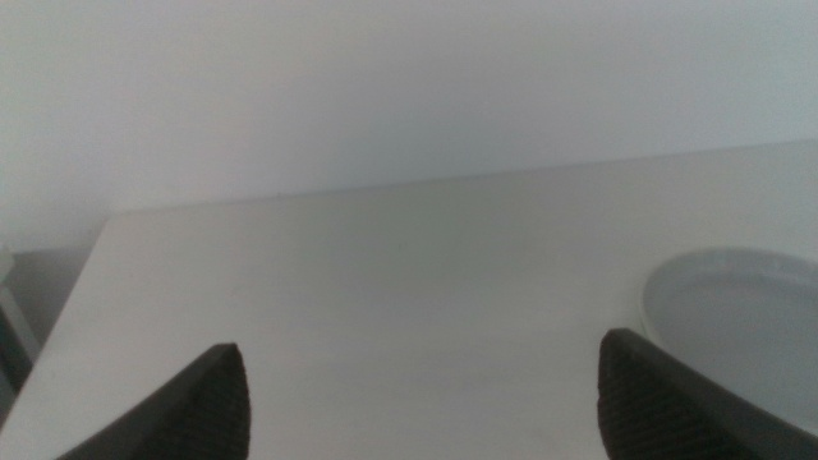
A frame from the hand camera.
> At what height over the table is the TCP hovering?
21.6 centimeters
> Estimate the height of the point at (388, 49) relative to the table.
14.9 centimeters
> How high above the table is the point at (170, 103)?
11.2 centimeters
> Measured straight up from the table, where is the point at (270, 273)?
0.0 centimeters
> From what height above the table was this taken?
30.5 centimeters
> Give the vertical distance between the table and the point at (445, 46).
14.8 centimeters
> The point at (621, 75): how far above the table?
10.5 centimeters
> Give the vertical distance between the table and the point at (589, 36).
14.7 centimeters
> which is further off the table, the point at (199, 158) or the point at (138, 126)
the point at (138, 126)
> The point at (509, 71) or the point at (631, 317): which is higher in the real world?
the point at (509, 71)
